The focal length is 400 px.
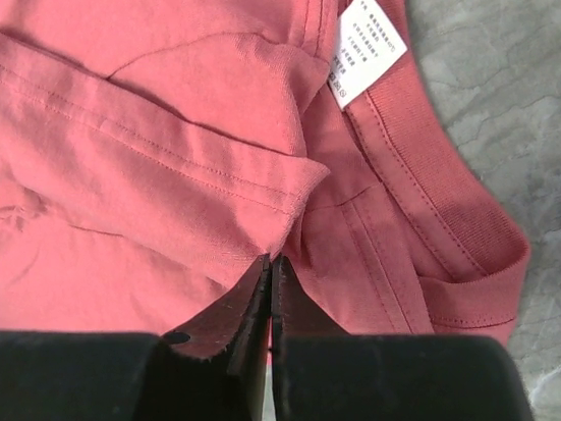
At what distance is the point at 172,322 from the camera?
222mm

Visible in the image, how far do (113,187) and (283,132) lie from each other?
0.278ft

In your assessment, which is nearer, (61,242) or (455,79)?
(455,79)

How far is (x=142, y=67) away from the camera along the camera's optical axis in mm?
178

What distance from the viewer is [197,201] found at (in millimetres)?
172

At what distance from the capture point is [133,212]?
0.179 metres

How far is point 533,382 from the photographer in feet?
0.506

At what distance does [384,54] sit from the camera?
0.442 ft

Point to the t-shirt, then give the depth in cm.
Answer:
(158, 126), 17.9 cm

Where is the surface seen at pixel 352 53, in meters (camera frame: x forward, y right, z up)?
(0.142, 0.026, 0.056)

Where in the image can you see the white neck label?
[366,45]

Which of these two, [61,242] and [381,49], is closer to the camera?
[381,49]

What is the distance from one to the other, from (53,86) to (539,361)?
24.5cm

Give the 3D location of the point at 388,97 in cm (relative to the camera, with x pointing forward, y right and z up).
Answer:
(14.6, 3.9, 4.1)

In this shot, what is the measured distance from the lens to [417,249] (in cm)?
15.4

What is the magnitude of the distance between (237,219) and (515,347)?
12.1 cm

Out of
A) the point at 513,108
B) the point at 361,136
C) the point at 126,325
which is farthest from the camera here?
the point at 126,325

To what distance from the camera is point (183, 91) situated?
0.562ft

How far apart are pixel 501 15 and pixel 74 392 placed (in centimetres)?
15.0
